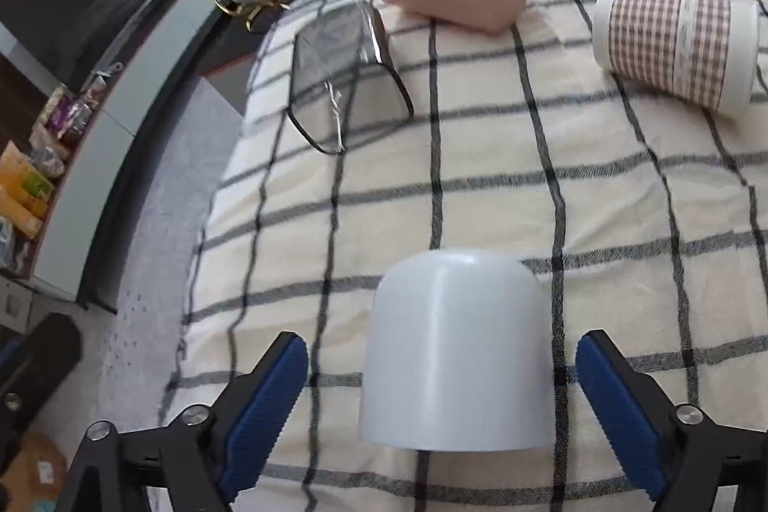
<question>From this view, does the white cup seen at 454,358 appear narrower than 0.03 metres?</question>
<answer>No</answer>
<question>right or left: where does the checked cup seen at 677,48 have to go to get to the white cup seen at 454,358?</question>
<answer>Left</answer>
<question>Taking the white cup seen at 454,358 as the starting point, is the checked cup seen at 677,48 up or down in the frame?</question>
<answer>Up</answer>
